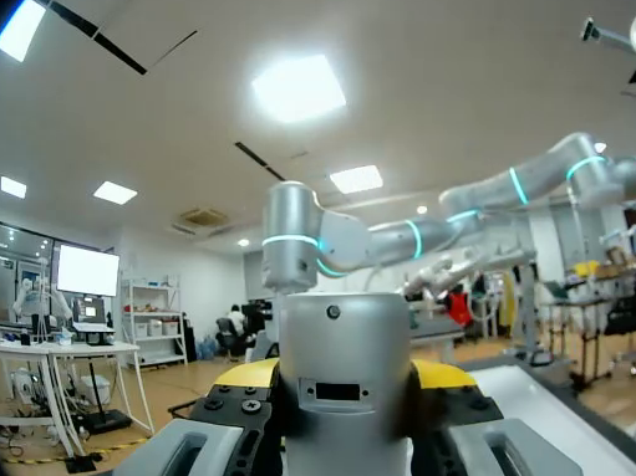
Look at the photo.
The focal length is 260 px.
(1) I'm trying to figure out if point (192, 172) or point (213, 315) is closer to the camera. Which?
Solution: Point (192, 172)
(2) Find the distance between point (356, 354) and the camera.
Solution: 0.07 m
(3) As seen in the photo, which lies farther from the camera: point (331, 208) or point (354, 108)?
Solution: Point (331, 208)
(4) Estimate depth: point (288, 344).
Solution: 0.08 m
